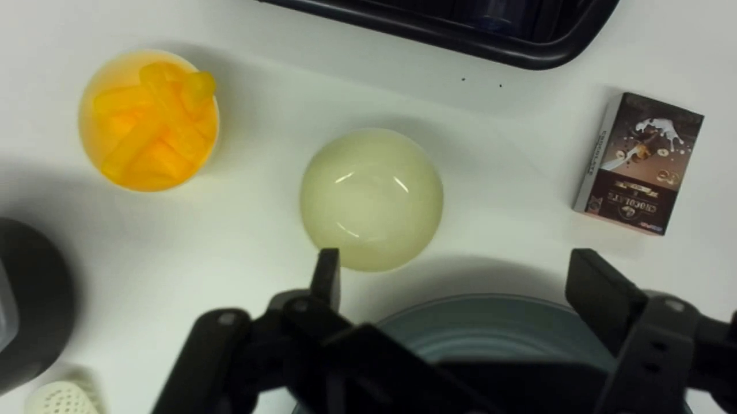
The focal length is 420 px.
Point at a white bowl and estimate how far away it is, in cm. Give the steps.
Location: (111, 74)
Edge pixels: (148, 50), (148, 191)
Size in pixels = 191 - 50 = 141 px
Actual size ≈ 8.0 cm
Distance from the camera = focal length × actual size / size in pixels = 420 × 8.0 / 141 = 23.8 cm
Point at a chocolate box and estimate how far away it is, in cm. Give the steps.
Location: (645, 167)
Edge pixels: (617, 223), (658, 100)
Size in pixels = √((658 - 617)² + (223 - 100)²) = 130 px
Actual size ≈ 7.6 cm
Distance from the camera = focal length × actual size / size in pixels = 420 × 7.6 / 130 = 24.6 cm
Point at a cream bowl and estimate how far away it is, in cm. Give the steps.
Location: (371, 200)
Edge pixels: (310, 239), (432, 162)
Size in pixels = √((432 - 310)² + (239 - 162)²) = 144 px
Actual size ≈ 9.4 cm
Distance from the camera = focal length × actual size / size in pixels = 420 × 9.4 / 144 = 27.4 cm
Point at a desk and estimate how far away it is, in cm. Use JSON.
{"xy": [231, 242], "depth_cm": 28.5}
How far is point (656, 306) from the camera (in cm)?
11.4
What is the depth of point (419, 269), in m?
0.28
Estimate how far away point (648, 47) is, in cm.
26.4
